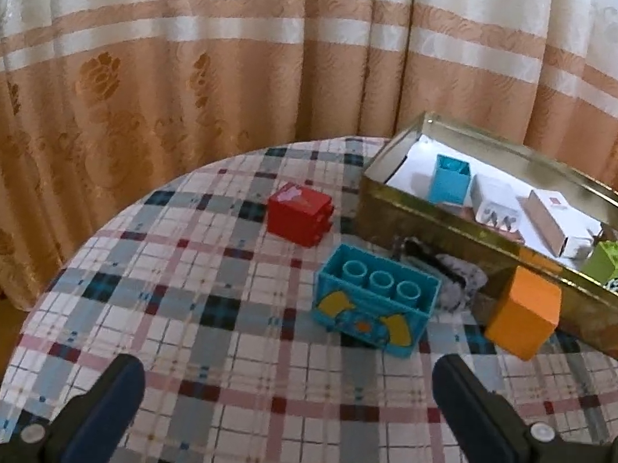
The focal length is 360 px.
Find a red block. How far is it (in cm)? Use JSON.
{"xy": [300, 215], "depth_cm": 25.2}
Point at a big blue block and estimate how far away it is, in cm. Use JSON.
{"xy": [376, 299], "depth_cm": 17.6}
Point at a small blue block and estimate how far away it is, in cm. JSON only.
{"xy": [452, 178], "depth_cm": 27.0}
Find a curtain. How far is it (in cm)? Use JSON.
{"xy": [239, 35], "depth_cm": 45.3}
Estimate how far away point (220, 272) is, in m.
0.24
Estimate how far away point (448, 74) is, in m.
0.38
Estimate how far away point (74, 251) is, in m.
0.68
